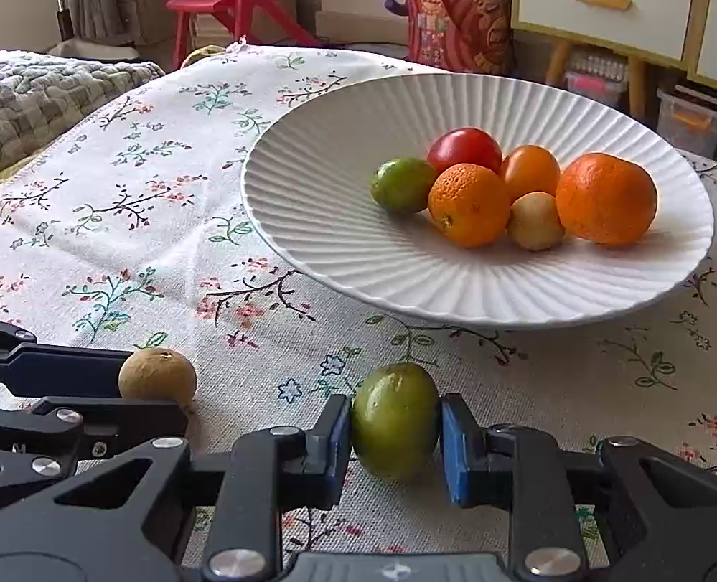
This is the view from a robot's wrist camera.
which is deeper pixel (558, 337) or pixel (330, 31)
pixel (330, 31)
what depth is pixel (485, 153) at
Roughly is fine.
243 mm
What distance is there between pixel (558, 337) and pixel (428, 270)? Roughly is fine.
57 mm
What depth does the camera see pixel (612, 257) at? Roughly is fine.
196 mm
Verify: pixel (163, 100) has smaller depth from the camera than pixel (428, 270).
no
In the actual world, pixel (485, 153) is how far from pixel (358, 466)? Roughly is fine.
157 mm
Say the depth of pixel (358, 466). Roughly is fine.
164 mm
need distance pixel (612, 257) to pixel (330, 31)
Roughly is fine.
1614 mm
